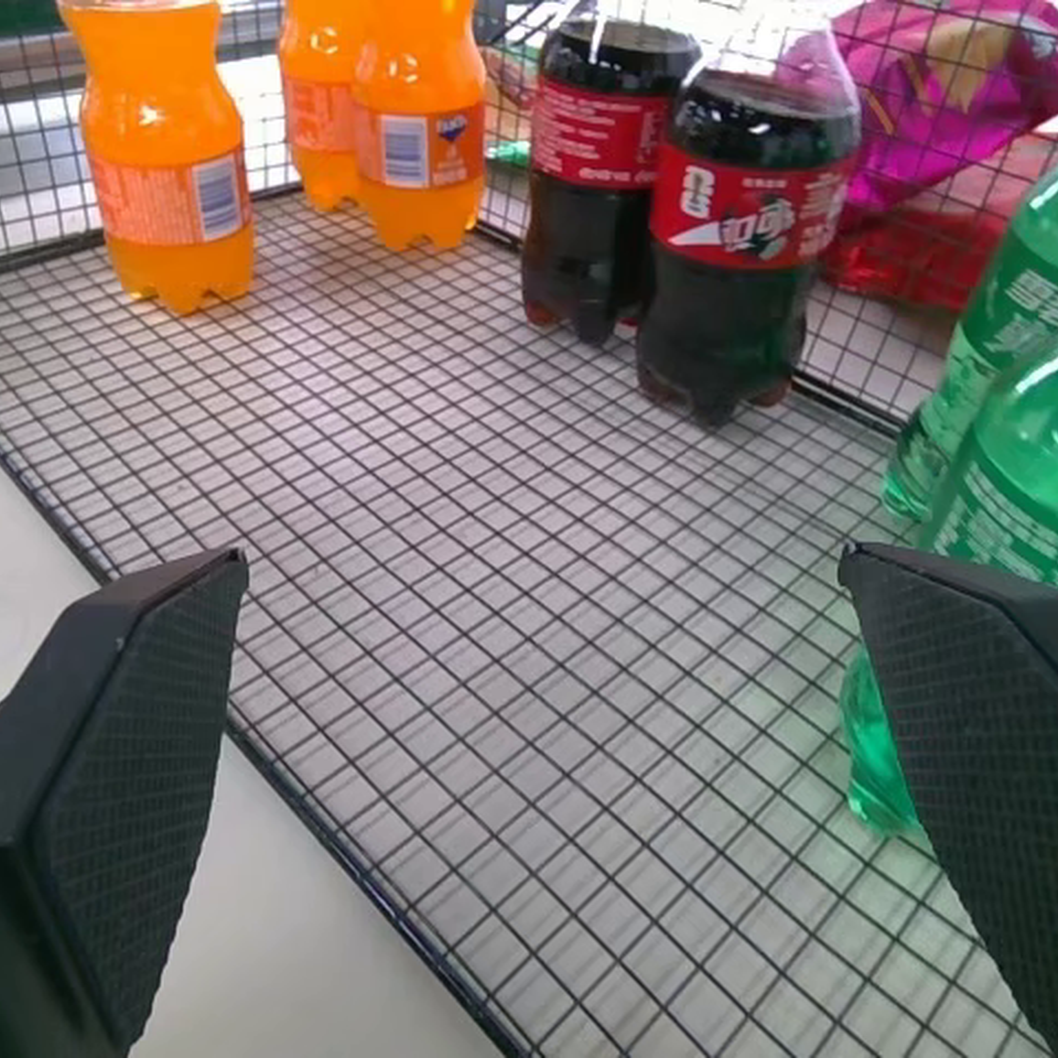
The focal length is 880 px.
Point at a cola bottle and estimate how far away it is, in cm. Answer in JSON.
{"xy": [765, 120], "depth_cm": 26.1}
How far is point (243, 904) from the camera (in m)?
0.19
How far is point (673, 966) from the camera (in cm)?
18.8
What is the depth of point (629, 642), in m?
0.26
